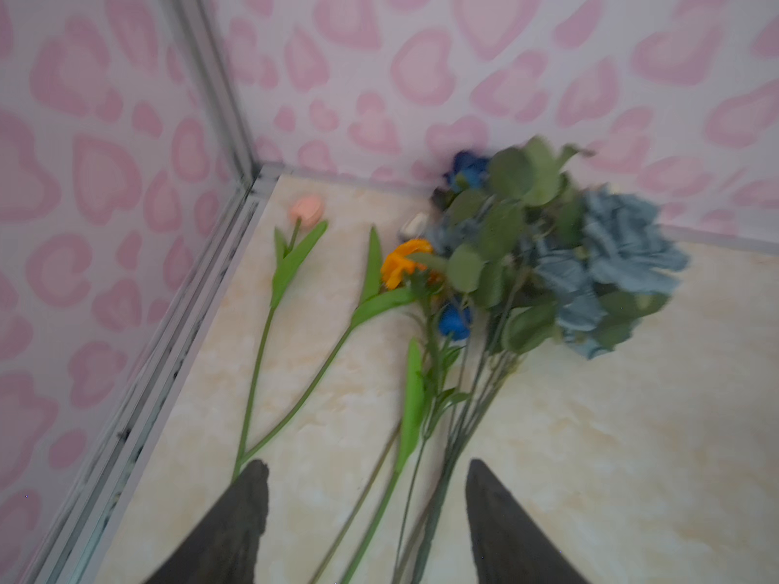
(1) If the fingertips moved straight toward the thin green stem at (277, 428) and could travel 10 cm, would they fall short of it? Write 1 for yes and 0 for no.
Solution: 1
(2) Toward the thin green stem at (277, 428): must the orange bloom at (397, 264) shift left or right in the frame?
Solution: left
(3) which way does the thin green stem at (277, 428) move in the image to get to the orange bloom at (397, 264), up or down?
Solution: up
